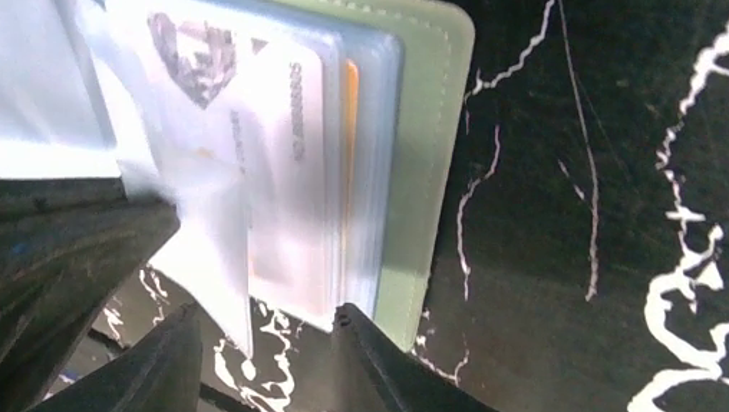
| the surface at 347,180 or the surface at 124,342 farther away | the surface at 124,342 |
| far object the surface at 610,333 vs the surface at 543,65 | the surface at 610,333 |
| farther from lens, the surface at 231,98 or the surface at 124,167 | the surface at 124,167 |
